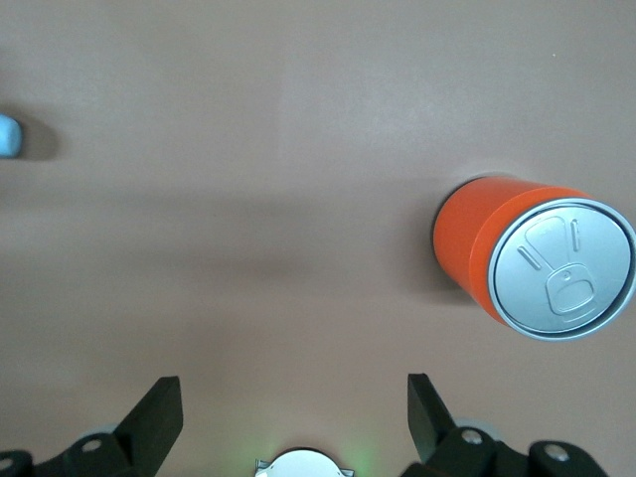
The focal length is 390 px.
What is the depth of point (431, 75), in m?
0.56
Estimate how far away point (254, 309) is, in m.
0.66
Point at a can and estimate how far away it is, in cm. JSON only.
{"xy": [542, 253], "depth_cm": 41.4}
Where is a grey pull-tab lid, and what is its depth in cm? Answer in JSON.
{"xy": [563, 262], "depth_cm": 41.5}
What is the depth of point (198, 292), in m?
0.66
